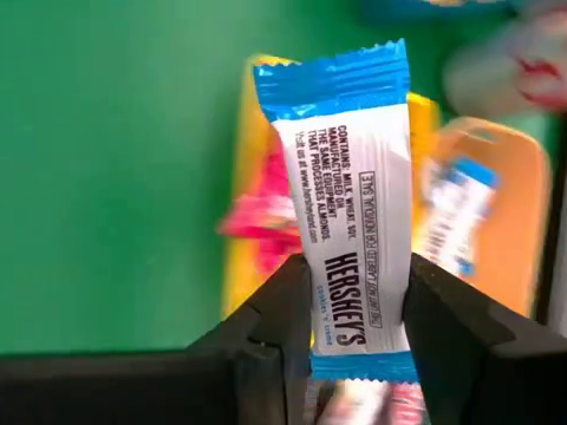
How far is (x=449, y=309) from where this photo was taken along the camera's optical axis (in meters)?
0.069

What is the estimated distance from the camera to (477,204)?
0.264 m

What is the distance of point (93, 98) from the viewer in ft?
0.719

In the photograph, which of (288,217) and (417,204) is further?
(417,204)

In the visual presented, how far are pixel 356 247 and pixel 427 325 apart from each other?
2.4 cm

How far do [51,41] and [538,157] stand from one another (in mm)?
318

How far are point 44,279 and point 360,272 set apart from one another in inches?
7.65

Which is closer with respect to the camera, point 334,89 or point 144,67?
point 334,89

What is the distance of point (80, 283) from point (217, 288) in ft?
0.253

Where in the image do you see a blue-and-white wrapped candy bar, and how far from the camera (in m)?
[344, 207], 0.089 m

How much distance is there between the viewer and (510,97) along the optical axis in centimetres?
25.2

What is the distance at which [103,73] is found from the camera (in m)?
0.220

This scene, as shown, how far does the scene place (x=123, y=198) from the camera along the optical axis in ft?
0.750

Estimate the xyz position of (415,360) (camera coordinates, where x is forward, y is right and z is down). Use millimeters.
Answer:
(89, 31, 35)

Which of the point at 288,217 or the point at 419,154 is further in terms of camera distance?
the point at 419,154

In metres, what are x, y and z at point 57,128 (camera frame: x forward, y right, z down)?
(0.215, -0.120, -0.045)

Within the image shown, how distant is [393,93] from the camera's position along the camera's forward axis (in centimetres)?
8.0

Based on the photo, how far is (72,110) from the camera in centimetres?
21.6
